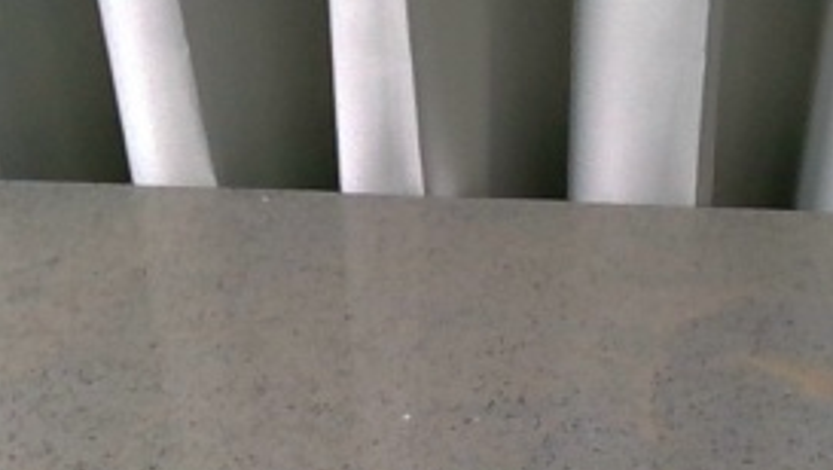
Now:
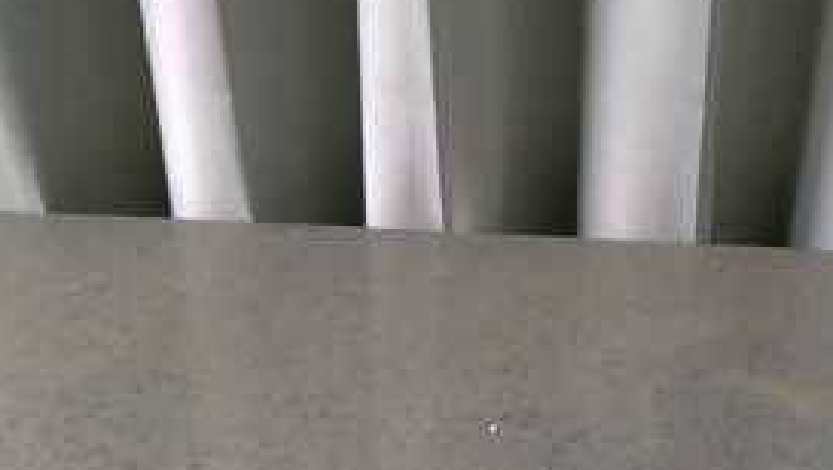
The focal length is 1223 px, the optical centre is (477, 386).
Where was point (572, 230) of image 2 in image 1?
[562, 191]
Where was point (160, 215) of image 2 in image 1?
[117, 181]
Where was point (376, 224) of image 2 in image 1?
[351, 188]
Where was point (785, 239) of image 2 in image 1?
[793, 197]
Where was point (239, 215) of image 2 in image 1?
[203, 180]
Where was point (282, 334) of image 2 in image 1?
[247, 313]
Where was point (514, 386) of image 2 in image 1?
[500, 369]
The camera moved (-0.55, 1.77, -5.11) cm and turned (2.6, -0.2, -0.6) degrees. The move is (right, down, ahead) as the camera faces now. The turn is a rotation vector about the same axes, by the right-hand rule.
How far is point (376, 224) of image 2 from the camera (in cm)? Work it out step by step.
Match in image 1: (351, 188)
Lens distortion: small
With the camera's turn undone = (351, 188) rotated by (-2.6, 0.2, 0.6) degrees = (358, 243)
Parallax in y = 243 − 224 = 19 px
Pixels from centre = 243 − 386 = -143 px
Depth = (focal length × move down − pixels from centre × move ahead) / parallax = (1223 × 1.77 − (-143) × (-5.11)) / 19 = (2164.71 − 730.73) / 19 = 1433.98 / 19 = 75.5 cm
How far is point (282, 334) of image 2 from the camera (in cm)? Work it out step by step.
Match in image 1: (247, 313)
Lens distortion: small
With the camera's turn undone = (247, 313) rotated by (-2.6, 0.2, 0.6) degrees = (252, 366)
Parallax in y = 366 − 334 = 32 px
Pixels from centre = 366 − 386 = -20 px
Depth = (focal length × move down − pixels from centre × move ahead) / parallax = (1223 × 1.77 − (-20) × (-5.11)) / 32 = (2164.71 − 102.2) / 32 = 2062.51 / 32 = 64.5 cm
